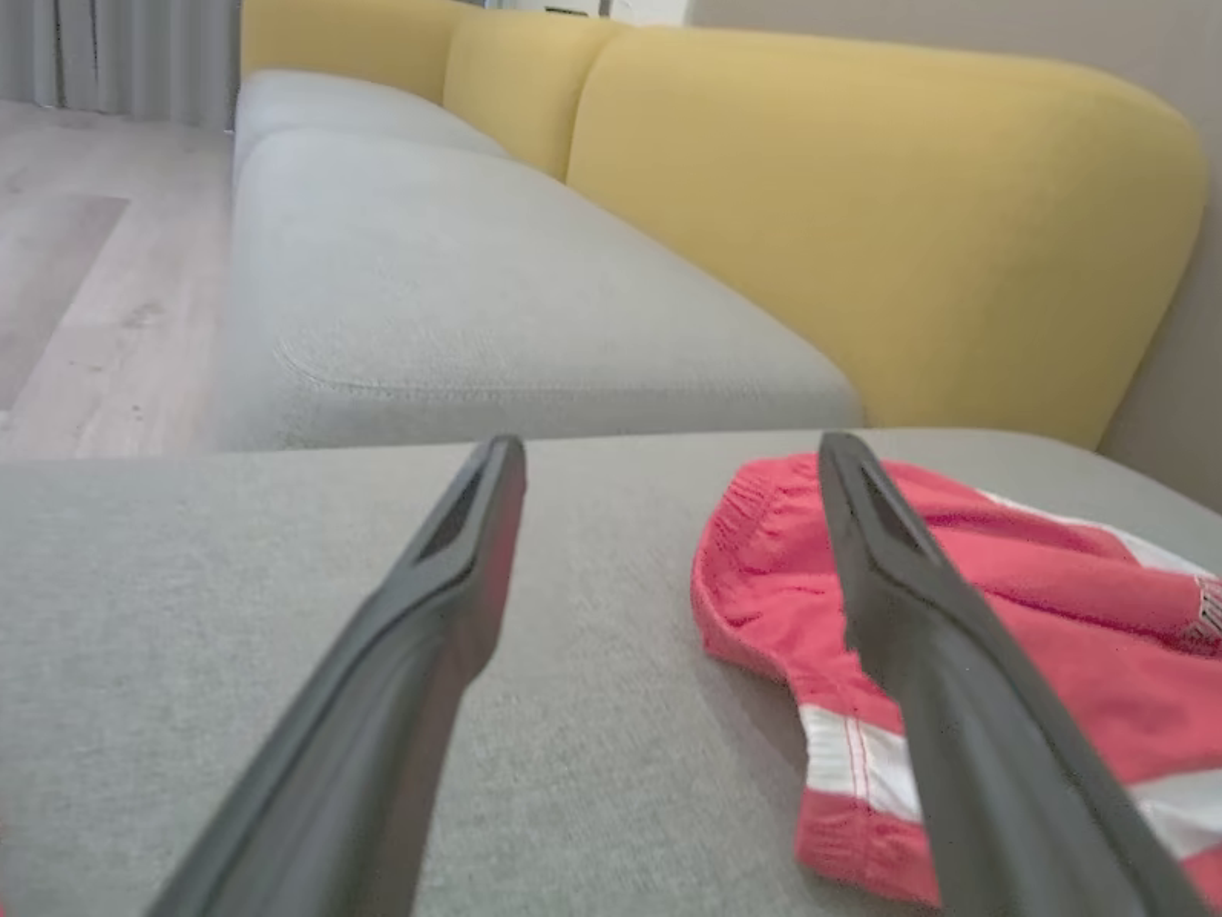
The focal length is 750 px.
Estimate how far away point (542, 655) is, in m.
0.248
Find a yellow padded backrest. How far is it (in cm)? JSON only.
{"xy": [942, 198], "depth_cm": 73.5}
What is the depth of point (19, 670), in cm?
19.9
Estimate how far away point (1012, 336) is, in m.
0.721
